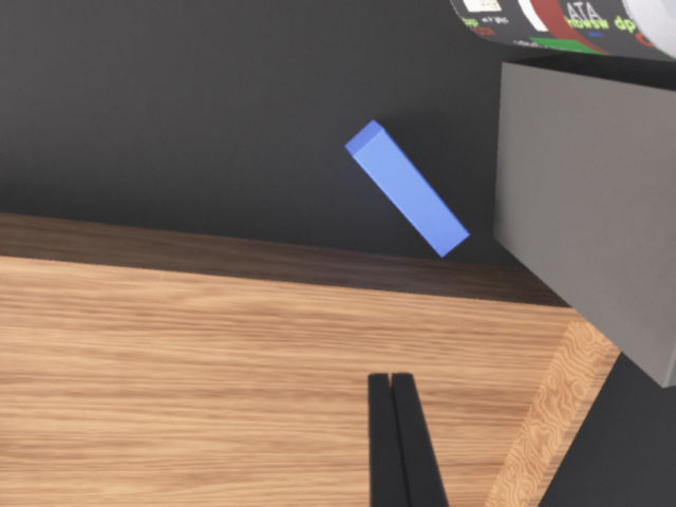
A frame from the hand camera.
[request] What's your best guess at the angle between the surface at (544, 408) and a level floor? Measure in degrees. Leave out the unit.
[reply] 90
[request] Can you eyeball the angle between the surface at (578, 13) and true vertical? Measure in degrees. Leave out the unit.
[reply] 0
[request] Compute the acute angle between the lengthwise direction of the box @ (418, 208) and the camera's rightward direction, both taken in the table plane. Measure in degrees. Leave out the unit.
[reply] 49
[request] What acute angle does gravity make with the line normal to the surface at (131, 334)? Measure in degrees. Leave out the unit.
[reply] 0
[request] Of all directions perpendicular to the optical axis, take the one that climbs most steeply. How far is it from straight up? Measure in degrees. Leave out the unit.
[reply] 62
